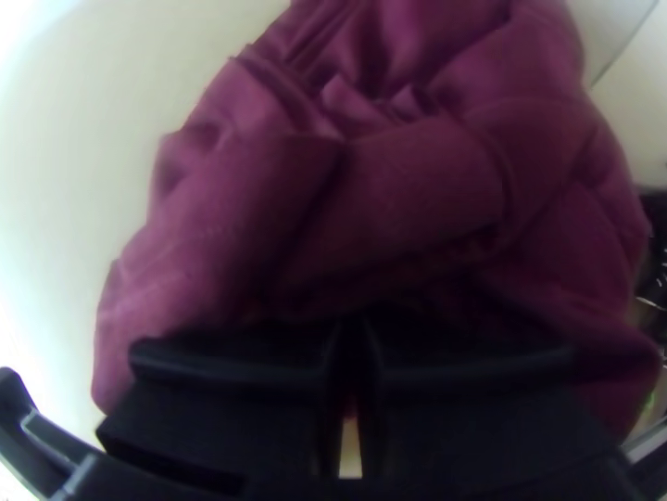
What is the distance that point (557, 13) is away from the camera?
3.41 inches

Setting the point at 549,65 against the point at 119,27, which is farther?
the point at 119,27

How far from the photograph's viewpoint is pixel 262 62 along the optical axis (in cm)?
10.6

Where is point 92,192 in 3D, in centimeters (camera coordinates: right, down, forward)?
(-11.0, -2.2, 11.2)

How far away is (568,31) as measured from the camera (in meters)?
0.087

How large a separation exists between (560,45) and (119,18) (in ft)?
0.794

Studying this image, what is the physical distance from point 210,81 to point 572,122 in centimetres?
14.4

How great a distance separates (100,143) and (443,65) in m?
0.152

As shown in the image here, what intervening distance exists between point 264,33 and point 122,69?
8.1 centimetres

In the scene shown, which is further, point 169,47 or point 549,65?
point 169,47

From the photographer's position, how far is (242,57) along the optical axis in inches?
4.16

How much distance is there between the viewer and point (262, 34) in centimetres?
10.6

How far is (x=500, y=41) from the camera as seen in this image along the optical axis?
9.1 centimetres

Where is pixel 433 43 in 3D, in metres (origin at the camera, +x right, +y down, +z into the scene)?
(0.036, -0.076, 0.095)

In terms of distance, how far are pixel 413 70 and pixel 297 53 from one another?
45 mm

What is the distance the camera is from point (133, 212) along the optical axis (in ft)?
0.352

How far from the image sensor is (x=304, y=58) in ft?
0.341

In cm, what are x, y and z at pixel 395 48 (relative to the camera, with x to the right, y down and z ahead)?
(2.2, -7.4, 9.8)

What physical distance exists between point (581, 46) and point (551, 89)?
39mm

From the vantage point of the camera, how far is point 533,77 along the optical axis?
9.0 cm
